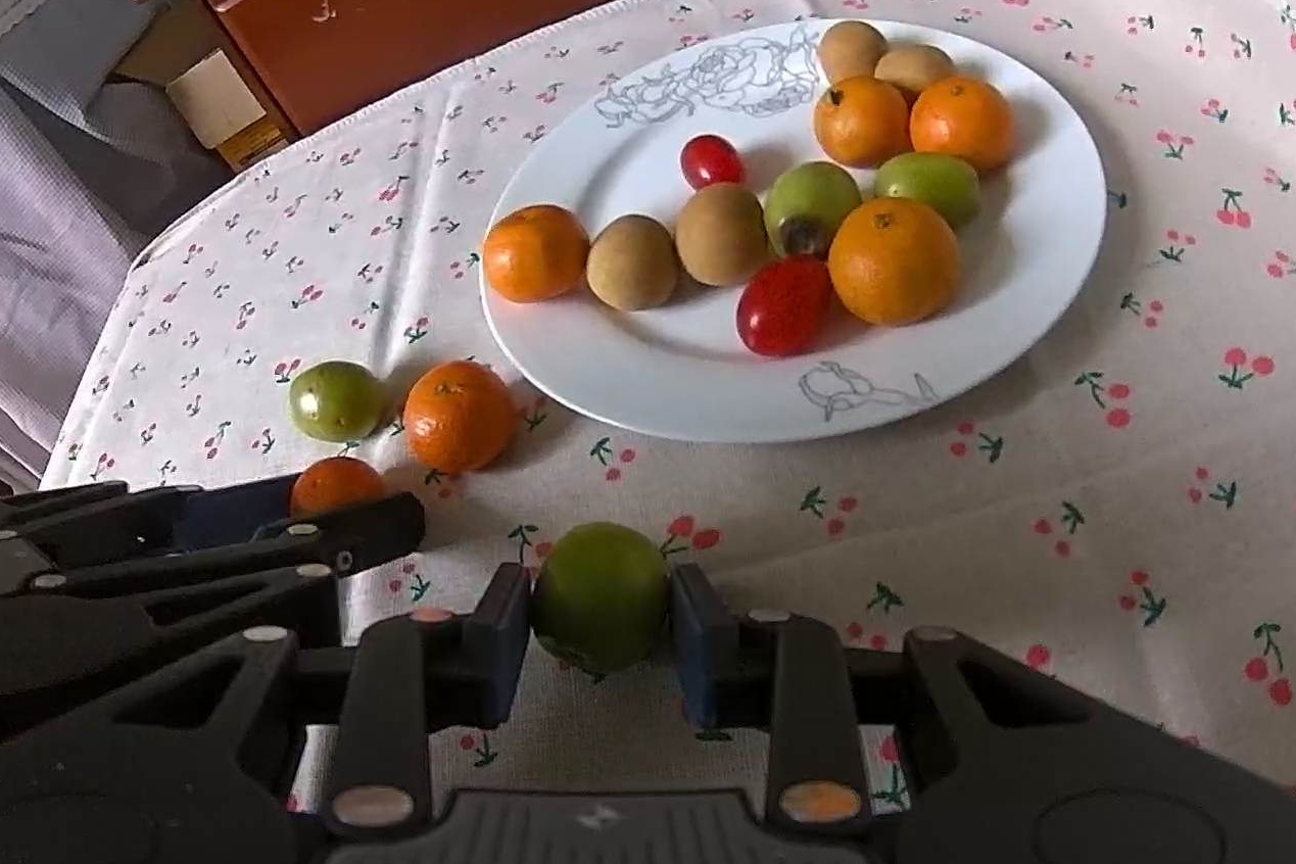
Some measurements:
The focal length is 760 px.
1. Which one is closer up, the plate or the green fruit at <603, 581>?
the green fruit
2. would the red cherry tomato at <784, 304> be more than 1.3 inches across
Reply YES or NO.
NO
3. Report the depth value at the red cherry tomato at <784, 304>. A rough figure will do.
7 inches
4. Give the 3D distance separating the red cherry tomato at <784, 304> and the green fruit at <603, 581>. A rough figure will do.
4 inches
